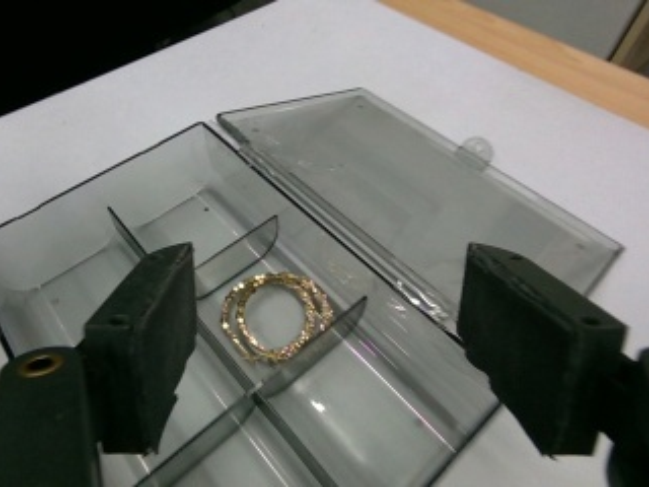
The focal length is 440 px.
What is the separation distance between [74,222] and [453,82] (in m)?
0.262

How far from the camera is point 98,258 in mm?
218

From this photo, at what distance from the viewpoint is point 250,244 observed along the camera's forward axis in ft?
0.674

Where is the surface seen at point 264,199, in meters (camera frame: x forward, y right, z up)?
(0.208, -0.029, 0.021)

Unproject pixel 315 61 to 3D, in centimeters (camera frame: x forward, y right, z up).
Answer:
(33.1, -0.7, 13.7)

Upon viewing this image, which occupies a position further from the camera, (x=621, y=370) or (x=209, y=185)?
(x=209, y=185)

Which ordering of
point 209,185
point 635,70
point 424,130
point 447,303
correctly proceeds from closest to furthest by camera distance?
point 447,303
point 209,185
point 424,130
point 635,70

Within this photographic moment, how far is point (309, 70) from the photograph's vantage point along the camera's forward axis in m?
0.325

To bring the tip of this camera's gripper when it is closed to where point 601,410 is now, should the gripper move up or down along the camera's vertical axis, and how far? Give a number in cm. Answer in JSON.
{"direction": "down", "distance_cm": 2.0}

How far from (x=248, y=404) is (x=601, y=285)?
0.579 feet

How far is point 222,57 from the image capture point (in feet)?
1.093

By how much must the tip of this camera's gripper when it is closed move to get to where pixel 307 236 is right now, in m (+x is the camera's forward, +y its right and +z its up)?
(0.082, -0.008, 0.010)

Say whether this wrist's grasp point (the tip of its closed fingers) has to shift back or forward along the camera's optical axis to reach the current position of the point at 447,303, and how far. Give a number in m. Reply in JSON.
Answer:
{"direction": "forward", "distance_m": 0.049}

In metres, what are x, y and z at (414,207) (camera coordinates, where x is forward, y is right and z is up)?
(0.246, 0.049, 0.019)

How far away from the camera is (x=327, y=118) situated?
288 millimetres

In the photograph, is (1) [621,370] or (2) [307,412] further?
(2) [307,412]

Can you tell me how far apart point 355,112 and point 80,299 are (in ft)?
0.657

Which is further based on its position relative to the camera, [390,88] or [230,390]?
[390,88]

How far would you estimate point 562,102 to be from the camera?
308mm

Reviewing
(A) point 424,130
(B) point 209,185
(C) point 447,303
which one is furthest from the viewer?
(A) point 424,130

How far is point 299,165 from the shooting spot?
0.215 meters

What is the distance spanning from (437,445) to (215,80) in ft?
0.892

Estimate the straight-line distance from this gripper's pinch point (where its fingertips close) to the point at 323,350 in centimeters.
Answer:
8.4

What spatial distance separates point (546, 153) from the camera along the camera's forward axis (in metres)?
0.278

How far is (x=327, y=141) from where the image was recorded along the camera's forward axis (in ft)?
0.900

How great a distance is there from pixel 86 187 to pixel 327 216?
0.110 metres

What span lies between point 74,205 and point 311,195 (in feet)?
0.356
